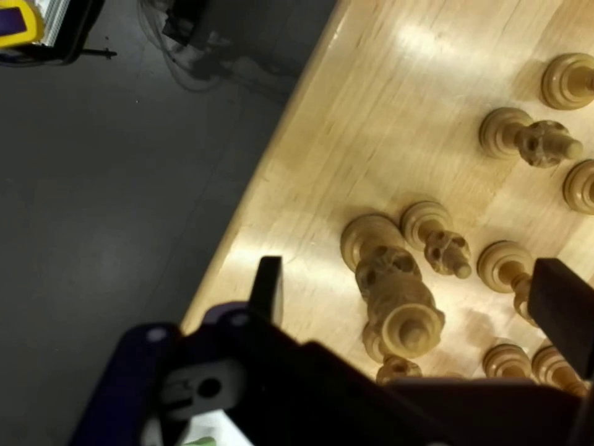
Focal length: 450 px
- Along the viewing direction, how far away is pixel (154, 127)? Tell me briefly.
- About 128.5 cm from the camera.
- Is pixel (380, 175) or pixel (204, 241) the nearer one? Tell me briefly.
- Pixel (380, 175) is the nearer one.
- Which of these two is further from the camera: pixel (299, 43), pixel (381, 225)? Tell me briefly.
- Pixel (299, 43) is the more distant one.
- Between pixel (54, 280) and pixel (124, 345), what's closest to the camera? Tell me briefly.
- Closer: pixel (124, 345)
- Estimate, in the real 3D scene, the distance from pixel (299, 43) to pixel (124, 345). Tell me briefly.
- It comes to 120.7 cm.
